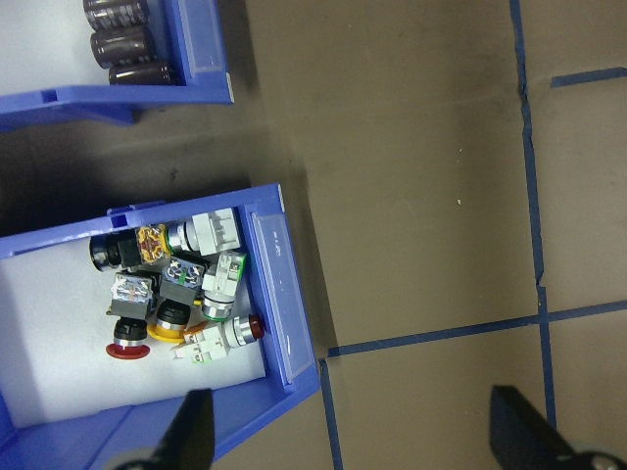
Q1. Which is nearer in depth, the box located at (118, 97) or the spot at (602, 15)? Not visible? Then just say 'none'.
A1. Looks like the box located at (118, 97).

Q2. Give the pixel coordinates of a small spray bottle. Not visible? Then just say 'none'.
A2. none

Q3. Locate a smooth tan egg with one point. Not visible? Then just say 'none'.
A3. none

